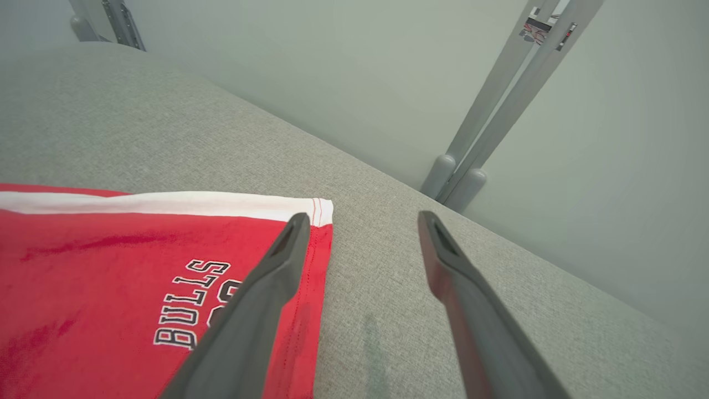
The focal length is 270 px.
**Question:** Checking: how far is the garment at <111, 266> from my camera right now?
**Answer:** 18.2 cm

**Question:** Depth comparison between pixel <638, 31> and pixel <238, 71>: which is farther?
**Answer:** Pixel <238, 71>

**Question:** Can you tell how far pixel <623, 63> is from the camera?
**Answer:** 32.9 cm

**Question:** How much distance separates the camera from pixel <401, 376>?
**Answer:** 17.9 cm

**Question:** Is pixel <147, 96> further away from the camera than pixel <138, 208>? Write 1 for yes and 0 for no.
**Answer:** 1

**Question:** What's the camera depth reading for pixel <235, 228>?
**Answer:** 21.5 cm

